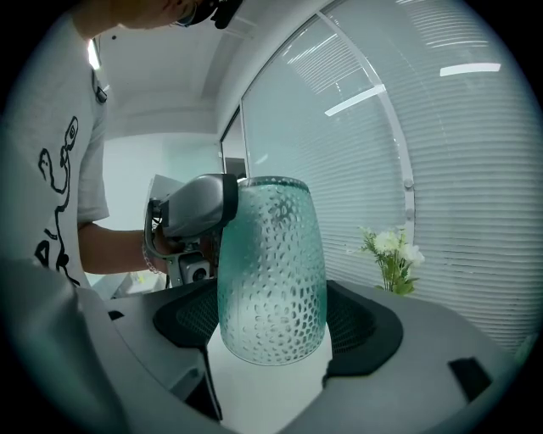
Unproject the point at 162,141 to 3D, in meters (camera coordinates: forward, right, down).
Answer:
(1.317, -1.567, -1.077)

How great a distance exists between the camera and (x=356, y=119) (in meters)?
0.383

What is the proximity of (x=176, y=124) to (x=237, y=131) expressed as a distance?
1.019 m

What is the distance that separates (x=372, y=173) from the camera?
0.394 m

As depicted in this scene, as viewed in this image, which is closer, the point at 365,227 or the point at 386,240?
the point at 386,240

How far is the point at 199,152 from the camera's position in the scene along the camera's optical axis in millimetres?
1629

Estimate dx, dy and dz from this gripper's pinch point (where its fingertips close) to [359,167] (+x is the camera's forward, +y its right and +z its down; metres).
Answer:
(0.323, 0.351, -0.248)

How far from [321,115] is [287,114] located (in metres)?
0.257

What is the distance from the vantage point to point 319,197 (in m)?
0.608

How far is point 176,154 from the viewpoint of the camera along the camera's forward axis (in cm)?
144.6

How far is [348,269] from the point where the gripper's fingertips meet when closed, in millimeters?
597

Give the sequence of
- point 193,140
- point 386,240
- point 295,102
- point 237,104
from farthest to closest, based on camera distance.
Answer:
point 193,140, point 237,104, point 295,102, point 386,240

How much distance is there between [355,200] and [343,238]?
0.602 feet

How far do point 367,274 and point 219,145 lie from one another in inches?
90.10

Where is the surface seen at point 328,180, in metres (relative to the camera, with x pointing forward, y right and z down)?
(0.550, 0.261, -0.169)

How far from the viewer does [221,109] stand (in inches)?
59.24

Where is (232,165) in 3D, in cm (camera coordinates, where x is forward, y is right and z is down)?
(198.0, -65.6, -84.4)

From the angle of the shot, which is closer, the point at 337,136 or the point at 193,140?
the point at 337,136

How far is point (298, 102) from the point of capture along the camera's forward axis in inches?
22.68

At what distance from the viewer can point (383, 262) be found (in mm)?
262

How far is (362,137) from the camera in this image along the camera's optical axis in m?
0.388

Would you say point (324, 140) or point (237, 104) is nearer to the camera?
point (324, 140)

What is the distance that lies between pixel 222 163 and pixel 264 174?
4.063 ft

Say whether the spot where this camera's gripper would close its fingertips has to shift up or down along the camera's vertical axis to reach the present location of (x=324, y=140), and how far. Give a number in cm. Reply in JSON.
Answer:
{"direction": "up", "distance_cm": 41.2}

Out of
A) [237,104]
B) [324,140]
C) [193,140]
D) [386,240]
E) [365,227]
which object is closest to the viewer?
[386,240]

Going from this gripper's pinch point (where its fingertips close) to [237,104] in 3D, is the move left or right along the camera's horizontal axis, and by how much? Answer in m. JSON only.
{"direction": "left", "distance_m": 0.382}

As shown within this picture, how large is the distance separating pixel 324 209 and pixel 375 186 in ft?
0.834
